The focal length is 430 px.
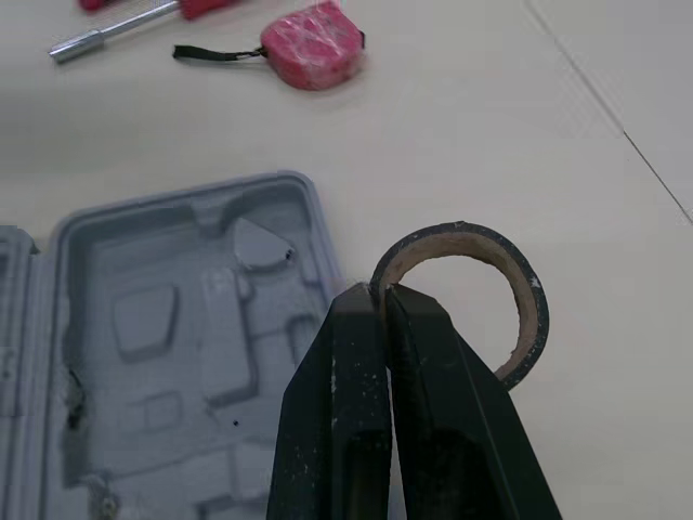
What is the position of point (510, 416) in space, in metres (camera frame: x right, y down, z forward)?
(0.024, 0.023, 0.062)

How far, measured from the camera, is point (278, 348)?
172 millimetres

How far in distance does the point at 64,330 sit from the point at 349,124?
0.176m

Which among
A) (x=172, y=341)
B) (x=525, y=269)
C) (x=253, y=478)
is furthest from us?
(x=172, y=341)

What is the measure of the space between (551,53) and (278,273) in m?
0.237

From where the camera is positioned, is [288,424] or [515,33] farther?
[515,33]

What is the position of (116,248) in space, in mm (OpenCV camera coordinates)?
(-109, -5, 198)

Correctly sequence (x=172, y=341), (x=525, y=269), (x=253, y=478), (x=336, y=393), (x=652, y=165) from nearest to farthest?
(x=336, y=393)
(x=525, y=269)
(x=253, y=478)
(x=172, y=341)
(x=652, y=165)

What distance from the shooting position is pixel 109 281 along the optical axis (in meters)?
0.190

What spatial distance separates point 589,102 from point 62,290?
30.3 cm

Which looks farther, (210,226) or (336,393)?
(210,226)

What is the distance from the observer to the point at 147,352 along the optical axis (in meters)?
0.174

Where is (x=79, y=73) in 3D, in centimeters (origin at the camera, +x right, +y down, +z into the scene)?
(-17.1, -11.9, 26.7)

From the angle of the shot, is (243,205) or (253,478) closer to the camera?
(253,478)

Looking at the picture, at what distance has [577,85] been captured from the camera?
0.863ft

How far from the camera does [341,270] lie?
197mm

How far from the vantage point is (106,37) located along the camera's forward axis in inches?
10.80

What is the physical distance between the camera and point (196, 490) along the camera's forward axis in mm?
149

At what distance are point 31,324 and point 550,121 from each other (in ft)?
0.926

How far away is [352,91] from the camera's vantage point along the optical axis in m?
0.257

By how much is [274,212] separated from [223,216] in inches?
0.94

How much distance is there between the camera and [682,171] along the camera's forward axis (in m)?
0.232

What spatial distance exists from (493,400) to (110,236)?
19.2cm
